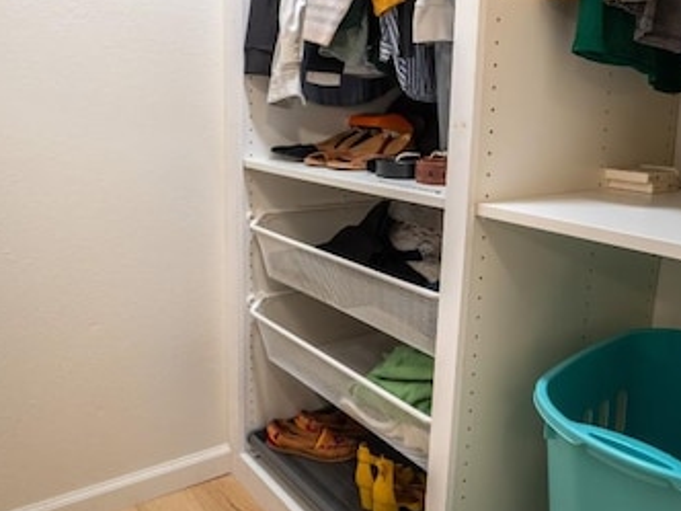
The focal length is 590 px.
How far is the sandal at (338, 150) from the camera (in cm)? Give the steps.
Opposite edges: (305, 164), (381, 133)
Actual size ~ 18.0 cm
Size in pixels = sqrt((381 - 305)**2 + (164 - 133)**2) = 82 px
Distance from the camera = focal length * actual size / size in pixels = 590 * 18.0 / 82 = 129.5 cm
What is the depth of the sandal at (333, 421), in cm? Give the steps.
Opposite edges: (290, 421), (365, 429)
Actual size ~ 19.8 cm
Size in pixels = sqrt((365 - 290)**2 + (429 - 421)**2) = 75 px
Distance from the camera = focal length * actual size / size in pixels = 590 * 19.8 / 75 = 155.8 cm
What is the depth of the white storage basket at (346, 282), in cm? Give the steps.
Opposite edges: (252, 223), (437, 313)
Actual size ~ 40.6 cm
Size in pixels = sqrt((437 - 252)**2 + (313 - 223)**2) = 206 px
Distance from the camera = focal length * actual size / size in pixels = 590 * 40.6 / 206 = 116.3 cm
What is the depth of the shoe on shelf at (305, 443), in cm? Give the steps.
Opposite edges: (263, 431), (356, 448)
Actual size ~ 23.3 cm
Size in pixels = sqrt((356 - 263)**2 + (448 - 431)**2) = 95 px
Distance from the camera = focal length * actual size / size in pixels = 590 * 23.3 / 95 = 144.7 cm
